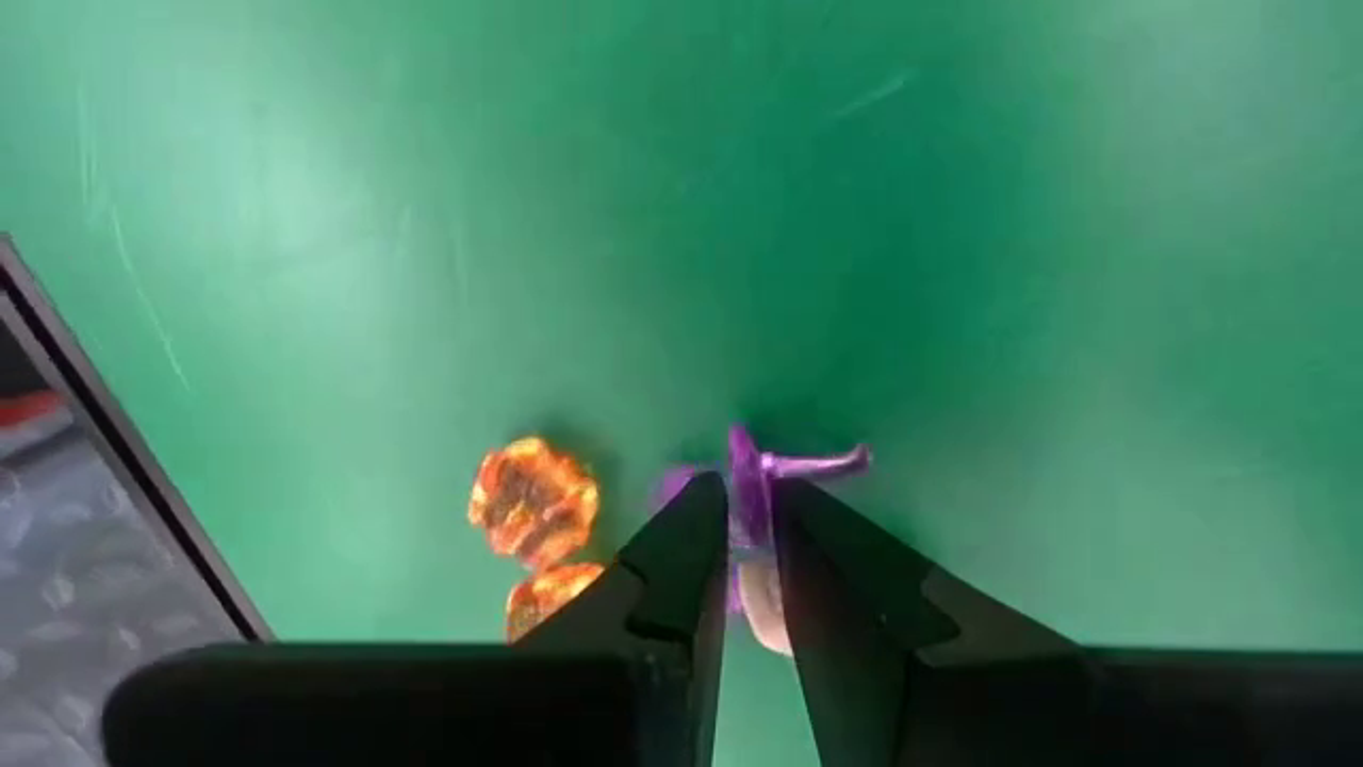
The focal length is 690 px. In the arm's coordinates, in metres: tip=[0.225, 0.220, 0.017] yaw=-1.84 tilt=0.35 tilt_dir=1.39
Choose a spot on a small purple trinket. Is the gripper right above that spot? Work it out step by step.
Small purple trinket: at (750, 474)
Spot straight below the gripper: (757, 504)
Error right in the image ≈ 0.000 m
Error up in the image ≈ 0.008 m
Image right, in the arm's axes = (cos(yaw), sin(yaw)) = (cos(-1.84), sin(-1.84)) = (-0.266, -0.964)
Image up, in the arm's axes = (-sin(yaw), cos(yaw)) = (0.964, -0.266)
Move = error right × image right + error up × image up = 0.000 × (-0.266, -0.964) + 0.008 × (0.964, -0.266) = (0.008, -0.002) m
New position = tip + move = (0.225, 0.220) + (0.008, -0.002) = (0.233, 0.218) m
Distance to move = √(0.008² + (-0.002)²) = 0.008 m
Lined up (within 0.02 m)? 0.008 < 0.02, so yes
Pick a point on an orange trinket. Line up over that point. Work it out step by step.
Orange trinket: at (529, 497)
Spot straight below the gripper: (757, 504)
Error right in the image ≈ -0.035 m
Error up in the image ≈ 0.000 m
Image right, in the arm's axes = (cos(yaw), sin(yaw)) = (cos(-1.84), sin(-1.84)) = (-0.266, -0.964)
Image up, in the arm's axes = (-sin(yaw), cos(yaw)) = (0.964, -0.266)
Move = error right × image right + error up × image up = -0.035 × (-0.266, -0.964) + 0.000 × (0.964, -0.266) = (0.009, 0.034) m
New position = tip + move = (0.225, 0.220) + (0.009, 0.034) = (0.234, 0.254) m
Distance to move = √(0.009² + 0.034²) = 0.035 m
Lined up already (within 0.02 m)? 0.035 ≥ 0.02, so no
